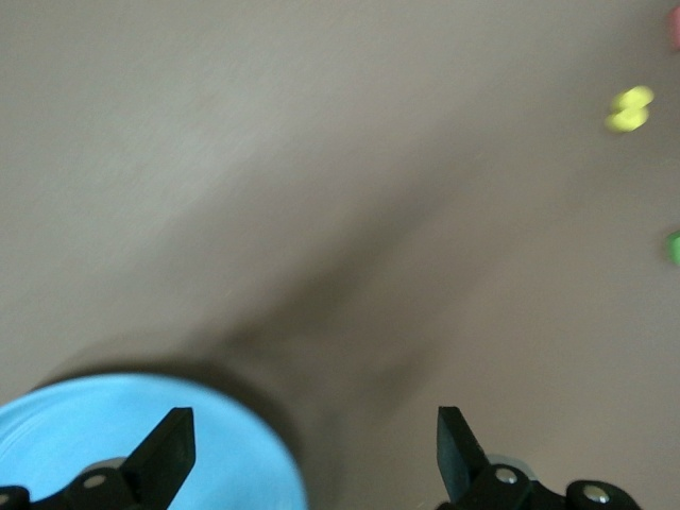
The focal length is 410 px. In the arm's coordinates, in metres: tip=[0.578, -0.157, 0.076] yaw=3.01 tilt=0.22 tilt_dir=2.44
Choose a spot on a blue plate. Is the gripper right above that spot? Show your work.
Blue plate: pixel (69, 425)
Spot straight below the gripper: (299, 336)
Error right in the picture ≈ -0.127 m
Error up in the picture ≈ -0.037 m
Picture right, in the arm's axes = (cos(yaw), sin(yaw)) = (cos(3.01), sin(3.01)) = (-0.991, 0.131)
Picture up, in the arm's axes = (-sin(yaw), cos(yaw)) = (-0.131, -0.991)
Move = error right · picture right + error up · picture up = -0.127 · (-0.991, 0.131) + (-0.037) · (-0.131, -0.991) = (0.131, 0.020) m
Target = tip + move = (0.578, -0.157) + (0.131, 0.020) = (0.709, -0.137) m
Distance to move = √(0.131² + 0.020²) = 0.133 m
Lined up (within 0.02 m)? 0.133 ≥ 0.02, so no
